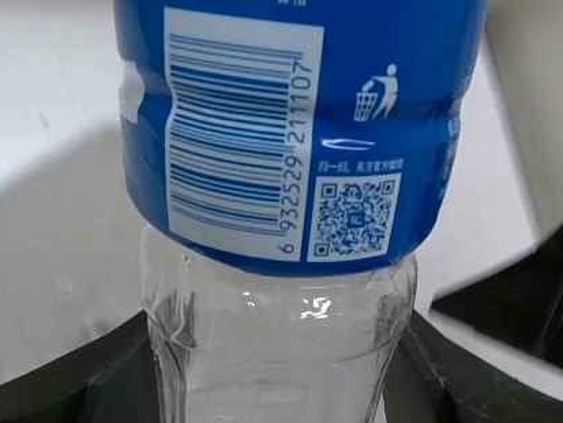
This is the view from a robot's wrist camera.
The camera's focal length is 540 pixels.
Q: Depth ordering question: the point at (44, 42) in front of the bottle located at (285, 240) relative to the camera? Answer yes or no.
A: No.
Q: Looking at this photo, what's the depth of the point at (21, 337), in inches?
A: 17.4 in.
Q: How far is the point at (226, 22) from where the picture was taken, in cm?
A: 6.9 cm.
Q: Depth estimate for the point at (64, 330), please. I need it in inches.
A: 18.0 in.
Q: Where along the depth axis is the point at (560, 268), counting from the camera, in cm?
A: 30.2 cm.
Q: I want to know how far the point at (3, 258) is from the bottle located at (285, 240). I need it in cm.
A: 44.4 cm.
